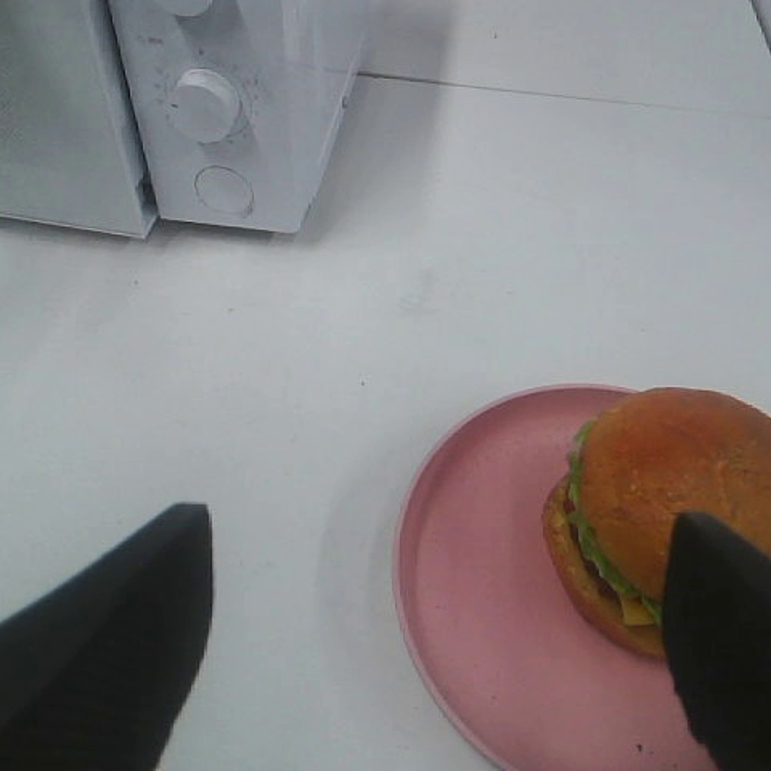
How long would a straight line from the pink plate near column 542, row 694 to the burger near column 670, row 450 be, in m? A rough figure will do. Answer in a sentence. As the crow flies, the pink plate near column 542, row 694 to the burger near column 670, row 450 is 0.12 m.
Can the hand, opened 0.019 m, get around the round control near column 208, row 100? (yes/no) No.
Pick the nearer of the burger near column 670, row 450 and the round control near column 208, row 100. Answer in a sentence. Of the burger near column 670, row 450 and the round control near column 208, row 100, the camera is closer to the burger.
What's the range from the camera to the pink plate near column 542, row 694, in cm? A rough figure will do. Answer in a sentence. The pink plate near column 542, row 694 is at a depth of 34 cm.
